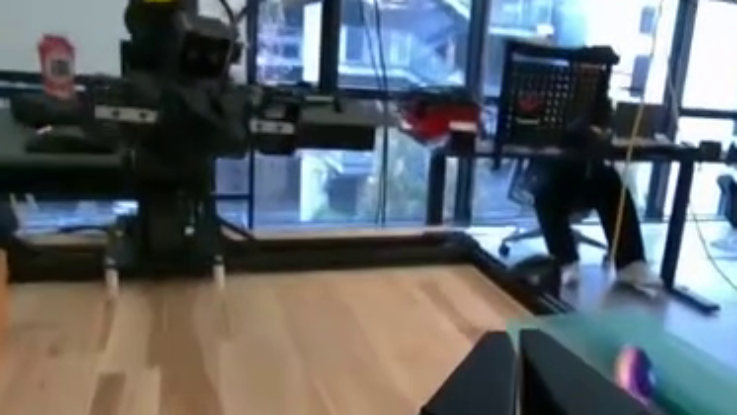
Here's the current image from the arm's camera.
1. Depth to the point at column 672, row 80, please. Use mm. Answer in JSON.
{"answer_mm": 3984}
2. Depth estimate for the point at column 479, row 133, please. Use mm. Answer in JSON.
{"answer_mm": 2545}
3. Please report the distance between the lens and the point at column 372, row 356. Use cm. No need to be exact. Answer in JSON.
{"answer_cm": 56}
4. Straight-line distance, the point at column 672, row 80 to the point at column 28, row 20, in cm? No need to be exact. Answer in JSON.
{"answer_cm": 354}
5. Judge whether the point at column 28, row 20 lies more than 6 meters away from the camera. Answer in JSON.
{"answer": false}
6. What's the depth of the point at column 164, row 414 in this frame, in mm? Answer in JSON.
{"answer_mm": 465}
